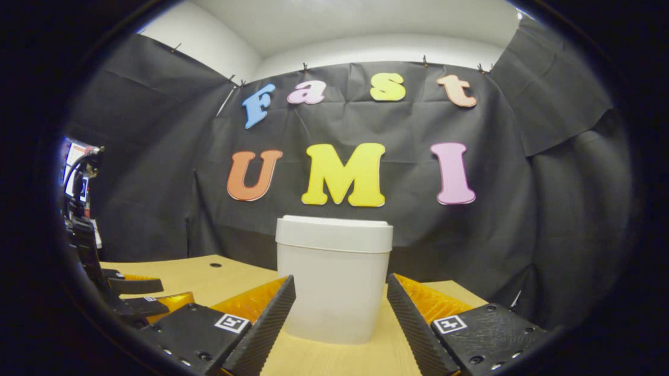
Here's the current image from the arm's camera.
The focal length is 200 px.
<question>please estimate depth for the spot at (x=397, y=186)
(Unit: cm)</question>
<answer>I'd say 74.2 centimeters.</answer>
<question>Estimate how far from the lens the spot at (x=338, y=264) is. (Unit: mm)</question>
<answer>That's 267 millimeters.</answer>
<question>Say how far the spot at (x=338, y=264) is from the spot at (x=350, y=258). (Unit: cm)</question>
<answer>~2.1 centimeters</answer>
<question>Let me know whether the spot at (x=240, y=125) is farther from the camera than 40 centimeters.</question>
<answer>Yes</answer>
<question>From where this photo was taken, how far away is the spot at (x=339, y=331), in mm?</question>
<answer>250 millimeters from the camera.</answer>
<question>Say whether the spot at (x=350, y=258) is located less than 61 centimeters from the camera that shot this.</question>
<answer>Yes</answer>
